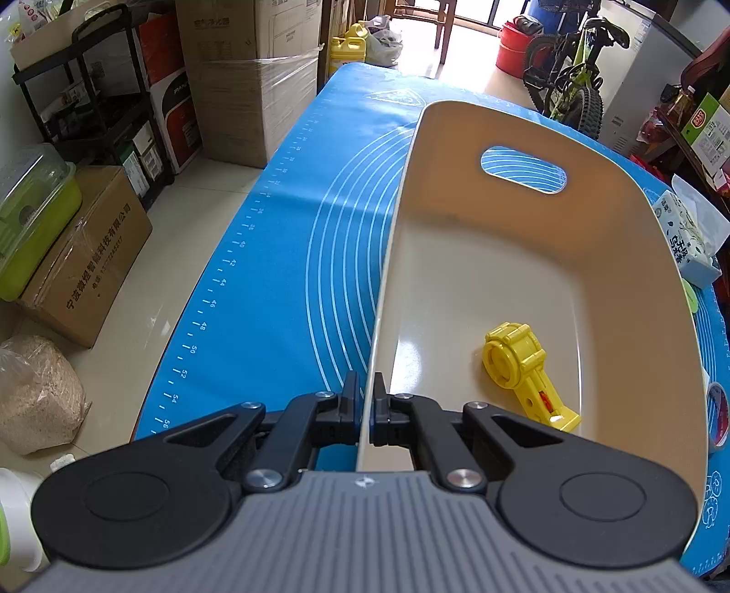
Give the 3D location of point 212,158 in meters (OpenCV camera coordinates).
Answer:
(-0.490, -0.452, 0.954)

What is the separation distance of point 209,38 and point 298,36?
0.26 m

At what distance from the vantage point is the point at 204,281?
0.25 meters

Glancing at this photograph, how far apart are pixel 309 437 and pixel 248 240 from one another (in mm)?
225

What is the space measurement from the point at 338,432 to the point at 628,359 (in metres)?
0.23

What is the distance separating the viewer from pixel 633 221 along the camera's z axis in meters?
0.21

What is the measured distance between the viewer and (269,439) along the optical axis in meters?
0.07

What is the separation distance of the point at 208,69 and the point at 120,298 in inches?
24.60

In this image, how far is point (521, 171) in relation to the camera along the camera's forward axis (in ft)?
1.20

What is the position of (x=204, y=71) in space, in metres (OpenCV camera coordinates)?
(-0.419, -0.591, 0.673)

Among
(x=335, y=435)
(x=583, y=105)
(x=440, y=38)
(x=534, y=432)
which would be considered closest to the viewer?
(x=534, y=432)

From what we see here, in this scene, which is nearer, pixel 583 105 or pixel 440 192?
pixel 440 192

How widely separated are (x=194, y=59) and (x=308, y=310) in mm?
837

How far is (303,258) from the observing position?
0.27m

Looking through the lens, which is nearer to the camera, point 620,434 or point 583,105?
point 620,434

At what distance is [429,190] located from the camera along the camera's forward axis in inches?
10.86

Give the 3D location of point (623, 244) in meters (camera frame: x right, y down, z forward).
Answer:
(0.214, -0.044, 0.220)

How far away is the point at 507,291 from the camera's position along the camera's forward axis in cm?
27.2

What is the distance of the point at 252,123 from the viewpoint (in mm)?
810

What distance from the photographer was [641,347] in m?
0.19

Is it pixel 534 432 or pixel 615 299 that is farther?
pixel 615 299

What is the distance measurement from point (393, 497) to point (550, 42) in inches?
66.76

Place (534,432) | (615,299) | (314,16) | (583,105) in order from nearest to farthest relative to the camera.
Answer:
(534,432), (615,299), (583,105), (314,16)
